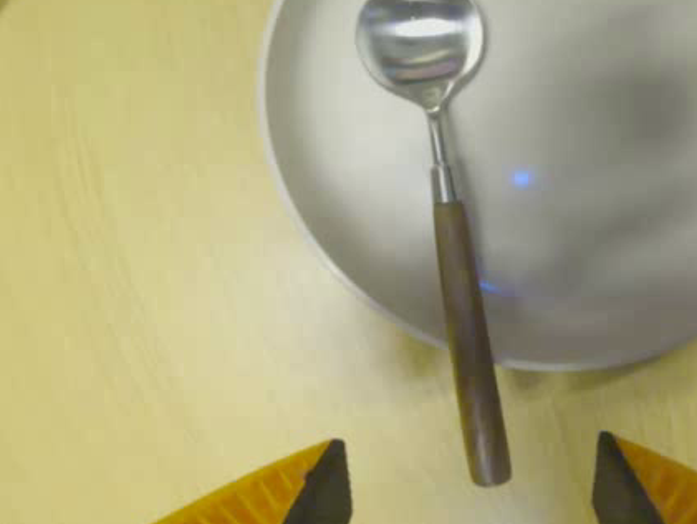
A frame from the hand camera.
Let me know the depth of the point at (x=616, y=53). [cm] Digits only.
16.9

How far from the camera would you say the point at (x=161, y=151) is in cm? Digits only.
22.3

Work out whether the point at (x=80, y=140) or the point at (x=643, y=10) is the more distant one.
point at (x=80, y=140)

